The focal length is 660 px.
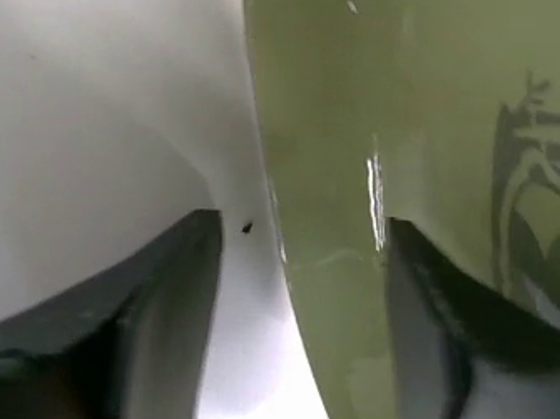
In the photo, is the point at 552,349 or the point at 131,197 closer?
the point at 552,349

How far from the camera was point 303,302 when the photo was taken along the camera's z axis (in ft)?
0.539

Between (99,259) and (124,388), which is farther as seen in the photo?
(99,259)

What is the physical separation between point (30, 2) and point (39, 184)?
0.033m

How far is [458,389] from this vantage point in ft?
0.226

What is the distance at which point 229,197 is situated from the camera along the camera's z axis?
0.497ft

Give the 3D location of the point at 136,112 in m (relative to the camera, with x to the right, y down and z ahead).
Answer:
(-0.028, -0.019, 0.131)

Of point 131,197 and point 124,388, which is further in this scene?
point 131,197

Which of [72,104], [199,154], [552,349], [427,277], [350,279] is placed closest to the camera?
[552,349]

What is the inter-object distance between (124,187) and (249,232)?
0.036m

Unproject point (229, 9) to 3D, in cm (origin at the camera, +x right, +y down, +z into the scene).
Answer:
(-1.0, -4.2, 13.6)

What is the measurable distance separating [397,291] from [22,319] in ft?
0.208

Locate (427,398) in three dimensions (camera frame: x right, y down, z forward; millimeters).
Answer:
(19, 25, 88)

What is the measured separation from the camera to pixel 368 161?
152 millimetres

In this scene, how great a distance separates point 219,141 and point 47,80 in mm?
40

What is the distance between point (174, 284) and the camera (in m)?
0.116

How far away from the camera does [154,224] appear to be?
0.142 metres

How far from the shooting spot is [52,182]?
0.125 meters

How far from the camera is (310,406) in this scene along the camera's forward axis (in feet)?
0.642

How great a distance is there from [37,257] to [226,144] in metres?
0.045

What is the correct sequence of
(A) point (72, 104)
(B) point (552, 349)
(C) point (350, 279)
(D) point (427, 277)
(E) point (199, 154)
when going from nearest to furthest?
(B) point (552, 349)
(D) point (427, 277)
(A) point (72, 104)
(E) point (199, 154)
(C) point (350, 279)

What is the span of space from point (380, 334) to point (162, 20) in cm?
9.2

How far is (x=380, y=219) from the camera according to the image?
159 mm
